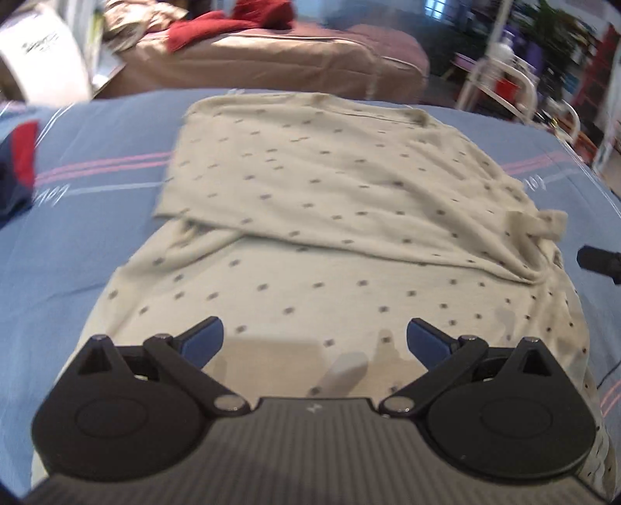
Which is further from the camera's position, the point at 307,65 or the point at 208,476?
the point at 307,65

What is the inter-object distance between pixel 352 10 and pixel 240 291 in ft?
5.105

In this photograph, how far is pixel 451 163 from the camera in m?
0.311

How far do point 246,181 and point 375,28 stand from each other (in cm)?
132.7

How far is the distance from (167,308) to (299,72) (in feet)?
3.247

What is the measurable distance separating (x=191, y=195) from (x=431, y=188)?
8.24 inches

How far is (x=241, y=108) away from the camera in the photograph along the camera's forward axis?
303 mm

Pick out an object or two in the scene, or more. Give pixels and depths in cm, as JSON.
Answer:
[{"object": "blue striped bedsheet", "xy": [77, 241], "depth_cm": 18.5}]

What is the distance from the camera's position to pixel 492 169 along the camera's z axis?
32.6 centimetres

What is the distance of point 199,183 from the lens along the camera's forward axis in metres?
0.215

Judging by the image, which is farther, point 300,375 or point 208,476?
point 300,375

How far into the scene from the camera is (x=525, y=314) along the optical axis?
0.637 ft

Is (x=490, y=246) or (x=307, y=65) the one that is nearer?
(x=490, y=246)

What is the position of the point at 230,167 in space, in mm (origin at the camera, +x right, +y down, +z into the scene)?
(-71, -73, 238)

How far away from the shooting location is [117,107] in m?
0.313

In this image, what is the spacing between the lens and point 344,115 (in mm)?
349

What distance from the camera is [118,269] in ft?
0.527

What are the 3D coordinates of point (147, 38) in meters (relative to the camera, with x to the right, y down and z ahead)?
(-0.601, -0.775, 0.710)
